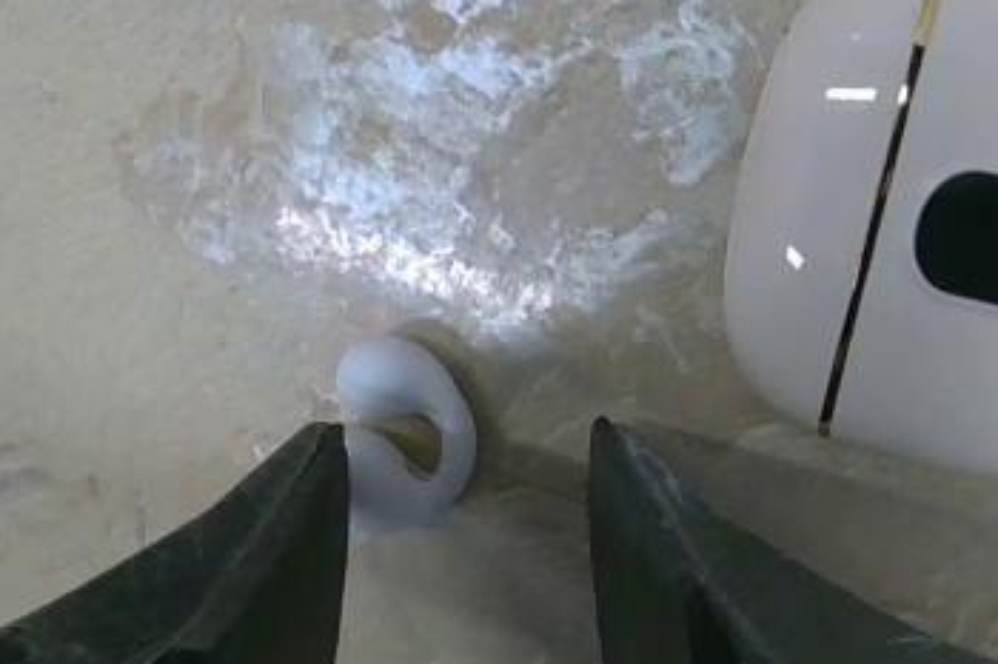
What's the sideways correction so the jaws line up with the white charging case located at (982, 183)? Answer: right: 1.9 inches
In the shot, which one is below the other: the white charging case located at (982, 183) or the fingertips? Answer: the fingertips
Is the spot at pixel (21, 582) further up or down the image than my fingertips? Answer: down
